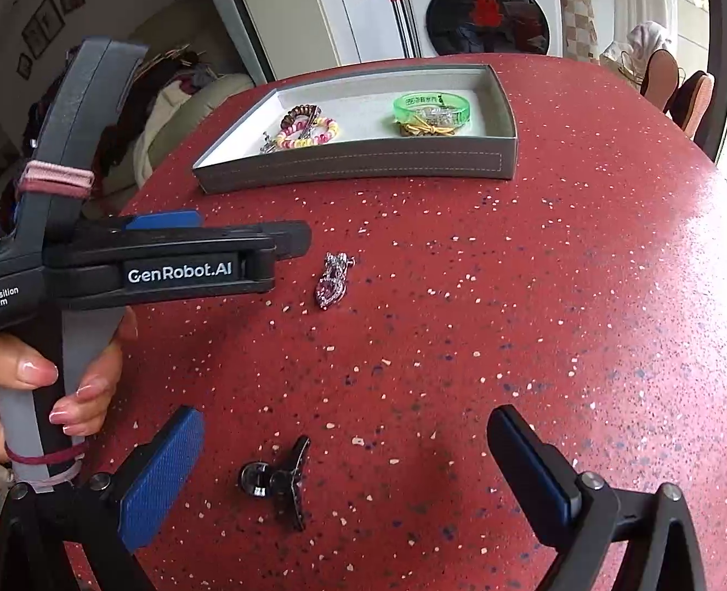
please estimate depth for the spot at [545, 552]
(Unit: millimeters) Somewhere near 92 mm.
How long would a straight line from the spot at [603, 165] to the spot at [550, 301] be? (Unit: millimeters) It comes to 172 mm.
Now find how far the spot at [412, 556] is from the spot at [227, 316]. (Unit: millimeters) Estimated: 173 mm.
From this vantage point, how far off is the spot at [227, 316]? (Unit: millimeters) I'd estimate 204 mm.
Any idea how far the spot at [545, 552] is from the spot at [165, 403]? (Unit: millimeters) Best guess: 216 mm.
